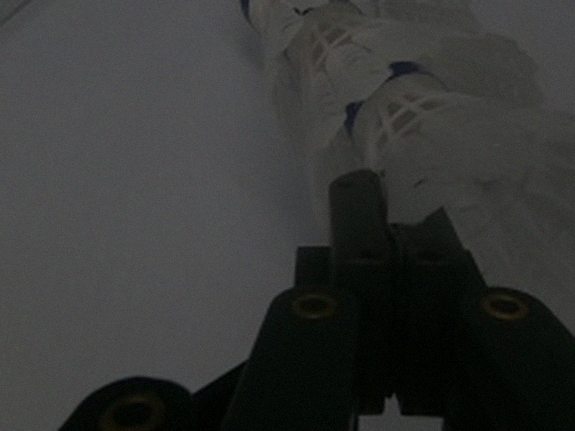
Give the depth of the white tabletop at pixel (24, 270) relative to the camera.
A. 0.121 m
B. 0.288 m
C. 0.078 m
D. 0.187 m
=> D. 0.187 m
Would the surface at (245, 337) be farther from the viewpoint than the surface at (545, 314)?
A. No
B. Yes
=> B. Yes
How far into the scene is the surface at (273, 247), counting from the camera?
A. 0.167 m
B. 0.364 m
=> A. 0.167 m
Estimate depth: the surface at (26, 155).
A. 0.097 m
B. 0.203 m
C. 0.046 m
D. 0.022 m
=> B. 0.203 m
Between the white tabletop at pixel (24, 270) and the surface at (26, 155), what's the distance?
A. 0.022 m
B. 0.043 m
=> B. 0.043 m
